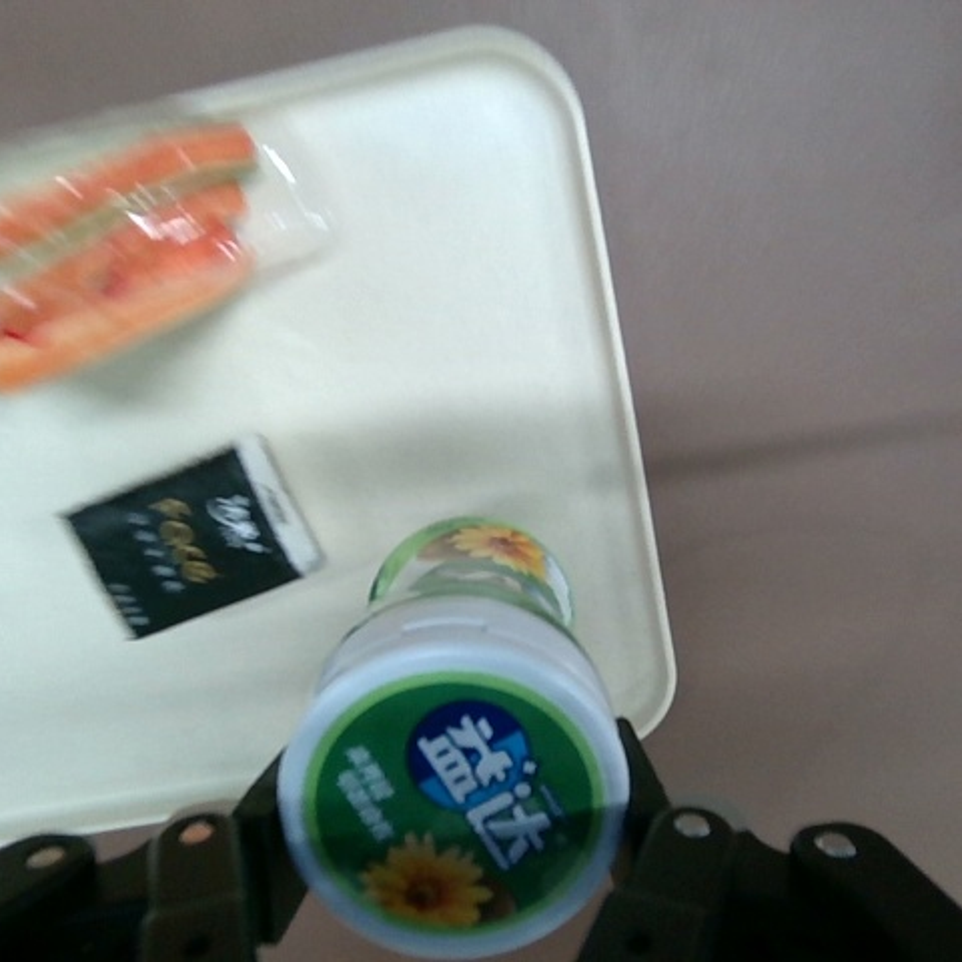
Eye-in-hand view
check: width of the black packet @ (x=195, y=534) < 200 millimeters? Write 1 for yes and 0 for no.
1

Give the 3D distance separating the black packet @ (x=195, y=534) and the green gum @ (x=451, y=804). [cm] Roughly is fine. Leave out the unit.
19

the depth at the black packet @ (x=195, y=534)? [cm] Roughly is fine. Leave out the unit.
28

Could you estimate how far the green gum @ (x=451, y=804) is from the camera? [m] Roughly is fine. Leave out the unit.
0.12

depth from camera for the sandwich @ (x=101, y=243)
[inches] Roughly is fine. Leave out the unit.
8

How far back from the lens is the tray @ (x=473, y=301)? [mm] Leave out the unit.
278

